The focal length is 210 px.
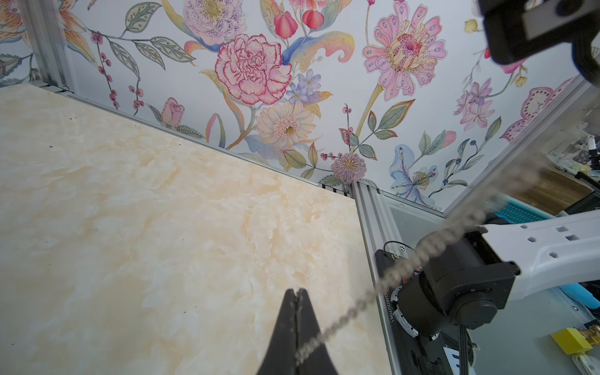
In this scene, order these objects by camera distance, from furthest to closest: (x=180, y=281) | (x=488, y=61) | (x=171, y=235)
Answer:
(x=488, y=61), (x=171, y=235), (x=180, y=281)

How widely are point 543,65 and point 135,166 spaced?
767 mm

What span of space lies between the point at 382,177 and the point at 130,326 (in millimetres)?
550

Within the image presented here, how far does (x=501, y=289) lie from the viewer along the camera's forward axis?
204mm

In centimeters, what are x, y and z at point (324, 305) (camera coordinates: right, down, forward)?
(3.7, 15.7, 28.5)

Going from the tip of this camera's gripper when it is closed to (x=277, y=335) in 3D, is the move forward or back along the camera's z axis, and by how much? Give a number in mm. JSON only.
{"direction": "back", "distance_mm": 27}

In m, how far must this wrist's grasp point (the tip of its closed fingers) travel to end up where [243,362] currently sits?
0.177

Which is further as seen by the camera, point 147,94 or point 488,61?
point 147,94

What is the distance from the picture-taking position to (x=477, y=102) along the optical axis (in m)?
0.446

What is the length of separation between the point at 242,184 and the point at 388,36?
1.256 ft

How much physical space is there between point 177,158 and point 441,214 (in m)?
0.681

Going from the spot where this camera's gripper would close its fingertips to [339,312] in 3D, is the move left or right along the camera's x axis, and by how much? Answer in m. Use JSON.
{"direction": "right", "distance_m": 0.057}

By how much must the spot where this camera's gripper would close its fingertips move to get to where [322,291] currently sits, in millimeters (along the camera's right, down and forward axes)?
(36, 95, 205)

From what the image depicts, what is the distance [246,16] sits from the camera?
399 millimetres

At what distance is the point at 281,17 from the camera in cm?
39.5

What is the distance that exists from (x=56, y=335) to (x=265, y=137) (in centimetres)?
43.4

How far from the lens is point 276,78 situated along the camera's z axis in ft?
1.484

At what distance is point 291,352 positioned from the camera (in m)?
0.062

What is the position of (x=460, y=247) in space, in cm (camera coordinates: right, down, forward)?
(18.7, 7.0, 24.1)

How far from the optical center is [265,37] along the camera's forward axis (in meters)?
0.414

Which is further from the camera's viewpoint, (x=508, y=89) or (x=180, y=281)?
(x=508, y=89)

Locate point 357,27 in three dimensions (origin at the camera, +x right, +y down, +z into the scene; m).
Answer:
(0.114, -0.272, 0.394)

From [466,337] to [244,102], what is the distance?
1.689ft

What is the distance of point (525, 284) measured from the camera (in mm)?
204

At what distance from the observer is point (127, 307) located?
213mm

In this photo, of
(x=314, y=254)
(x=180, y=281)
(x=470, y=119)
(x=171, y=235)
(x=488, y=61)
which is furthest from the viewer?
(x=470, y=119)
